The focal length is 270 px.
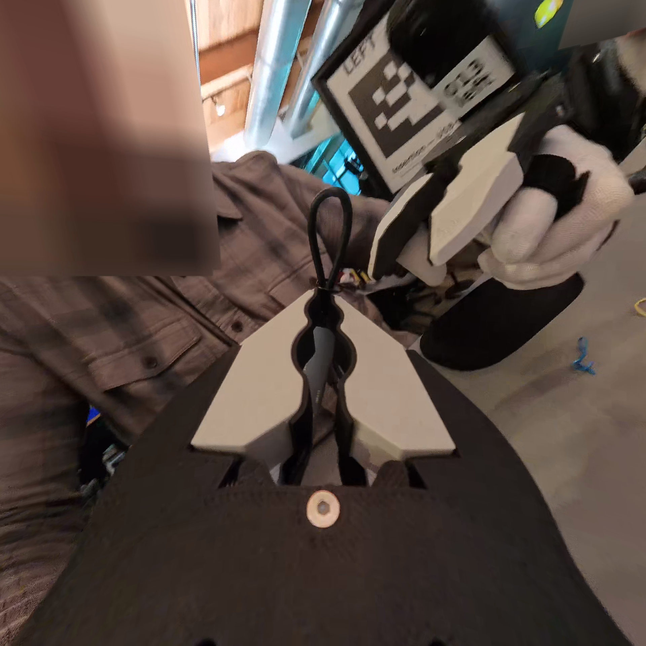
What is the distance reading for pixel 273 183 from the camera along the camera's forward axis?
0.368 metres

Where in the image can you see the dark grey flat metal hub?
(320, 353)

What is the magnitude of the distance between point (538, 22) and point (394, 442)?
13.005 ft

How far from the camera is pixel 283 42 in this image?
287.9 cm

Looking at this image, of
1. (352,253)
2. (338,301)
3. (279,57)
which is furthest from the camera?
(279,57)

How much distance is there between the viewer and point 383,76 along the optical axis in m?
0.530

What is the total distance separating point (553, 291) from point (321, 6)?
5.251 metres

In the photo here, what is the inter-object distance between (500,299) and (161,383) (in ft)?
1.319

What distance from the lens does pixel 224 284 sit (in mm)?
308

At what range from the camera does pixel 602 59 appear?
1.264 meters

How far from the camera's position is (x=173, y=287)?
0.295 m

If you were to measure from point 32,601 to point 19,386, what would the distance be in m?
0.153

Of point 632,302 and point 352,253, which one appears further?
point 352,253

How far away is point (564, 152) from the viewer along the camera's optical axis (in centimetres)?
14.8

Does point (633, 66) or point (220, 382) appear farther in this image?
point (633, 66)

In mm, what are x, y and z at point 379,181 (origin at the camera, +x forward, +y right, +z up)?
(613, 128, 320)

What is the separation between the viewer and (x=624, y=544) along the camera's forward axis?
5.24 inches

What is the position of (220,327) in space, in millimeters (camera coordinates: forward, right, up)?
(295, -112, -5)
